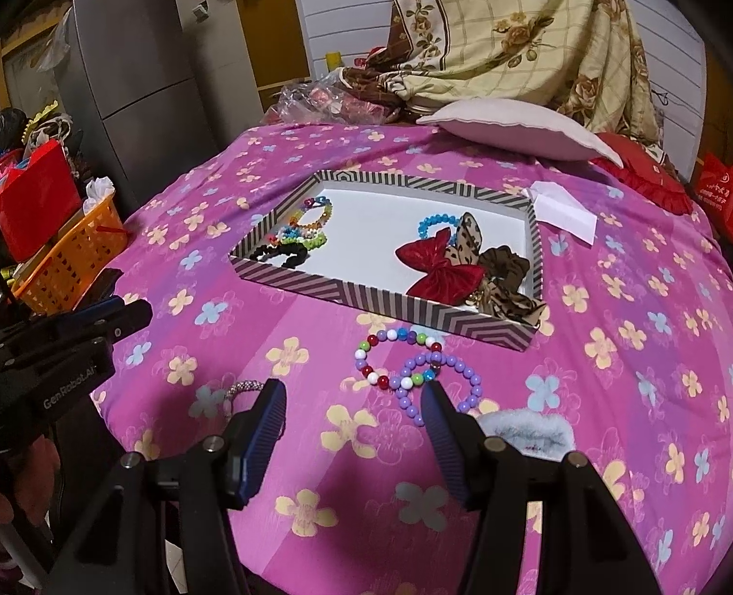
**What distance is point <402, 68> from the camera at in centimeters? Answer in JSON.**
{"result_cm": 82.3}

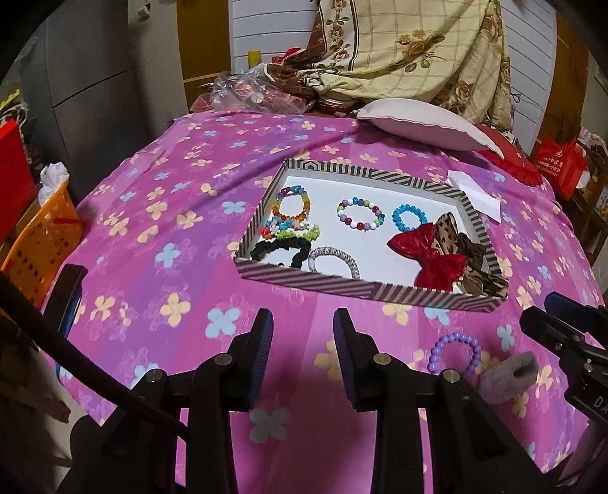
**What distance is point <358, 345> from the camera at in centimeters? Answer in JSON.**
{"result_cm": 9.0}

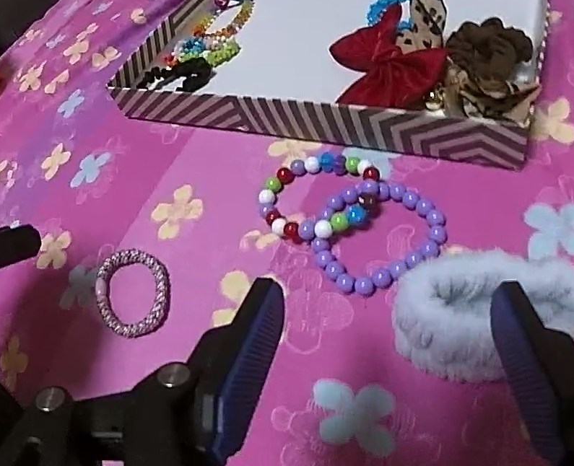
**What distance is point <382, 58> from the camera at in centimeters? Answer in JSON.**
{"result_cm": 26.8}

